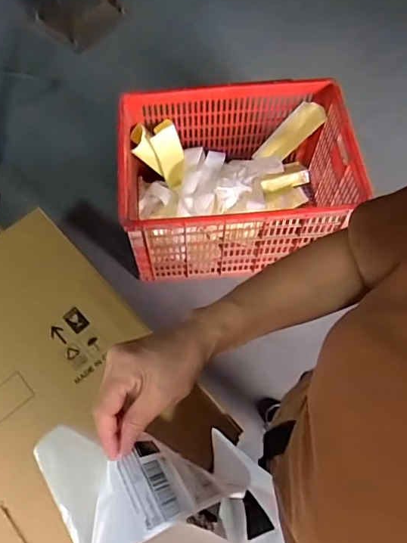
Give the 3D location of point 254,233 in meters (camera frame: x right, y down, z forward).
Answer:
(0.145, -0.110, 1.346)

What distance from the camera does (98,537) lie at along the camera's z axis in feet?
1.22

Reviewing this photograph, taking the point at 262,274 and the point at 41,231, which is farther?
the point at 41,231

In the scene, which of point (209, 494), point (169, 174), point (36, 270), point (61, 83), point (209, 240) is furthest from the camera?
point (61, 83)

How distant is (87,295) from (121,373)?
12.06 inches

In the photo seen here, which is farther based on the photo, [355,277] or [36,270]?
[36,270]

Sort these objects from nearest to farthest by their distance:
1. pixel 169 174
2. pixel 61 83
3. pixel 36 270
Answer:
pixel 36 270 < pixel 169 174 < pixel 61 83

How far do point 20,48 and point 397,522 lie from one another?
2.04 meters

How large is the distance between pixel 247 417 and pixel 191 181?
0.74 m

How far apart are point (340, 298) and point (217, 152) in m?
1.22

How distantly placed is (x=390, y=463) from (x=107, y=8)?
2310 millimetres

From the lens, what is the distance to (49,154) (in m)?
1.84

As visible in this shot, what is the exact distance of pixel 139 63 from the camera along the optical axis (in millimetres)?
2057

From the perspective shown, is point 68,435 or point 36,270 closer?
point 68,435

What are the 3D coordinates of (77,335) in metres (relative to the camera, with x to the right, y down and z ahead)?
(-0.174, 0.088, 0.648)

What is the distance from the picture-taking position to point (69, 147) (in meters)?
1.91

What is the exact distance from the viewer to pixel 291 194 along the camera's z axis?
1672mm

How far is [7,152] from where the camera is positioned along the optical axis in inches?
68.11

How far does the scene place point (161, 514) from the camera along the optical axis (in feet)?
1.28

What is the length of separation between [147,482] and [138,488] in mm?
11

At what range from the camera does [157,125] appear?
146.1cm

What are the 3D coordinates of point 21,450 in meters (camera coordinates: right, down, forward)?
(-0.222, 0.218, 0.578)

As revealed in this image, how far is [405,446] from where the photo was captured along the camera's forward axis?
26.9cm
